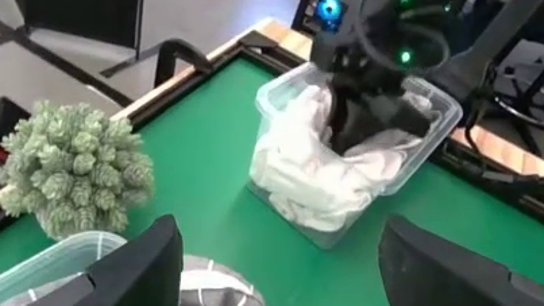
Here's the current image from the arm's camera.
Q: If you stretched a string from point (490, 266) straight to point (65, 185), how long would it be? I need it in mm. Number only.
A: 363
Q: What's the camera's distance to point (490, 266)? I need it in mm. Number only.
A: 79
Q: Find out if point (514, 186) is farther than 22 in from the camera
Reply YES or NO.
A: YES
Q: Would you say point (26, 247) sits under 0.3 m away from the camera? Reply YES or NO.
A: NO
